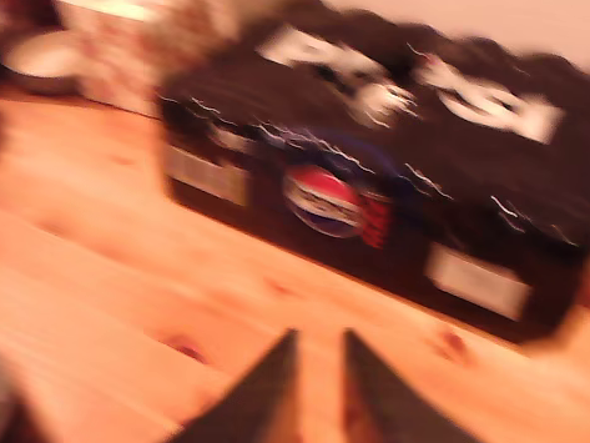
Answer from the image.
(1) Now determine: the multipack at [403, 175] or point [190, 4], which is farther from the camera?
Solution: Point [190, 4]
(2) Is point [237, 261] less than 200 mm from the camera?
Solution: No
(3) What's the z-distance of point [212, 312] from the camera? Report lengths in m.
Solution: 0.460 m
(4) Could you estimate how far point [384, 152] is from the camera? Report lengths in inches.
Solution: 16.5 in
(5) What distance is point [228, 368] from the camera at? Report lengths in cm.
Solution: 42.1 cm
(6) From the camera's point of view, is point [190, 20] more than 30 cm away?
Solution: Yes
